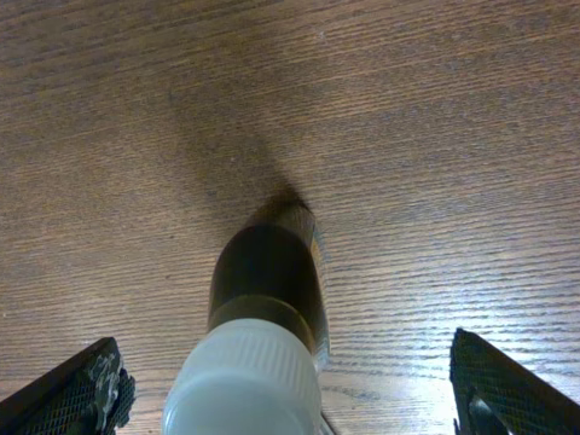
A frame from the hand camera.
In the left-right direction, the white cap located at (x=245, y=388) is displaced from the claw by 0.004 meters to the left.
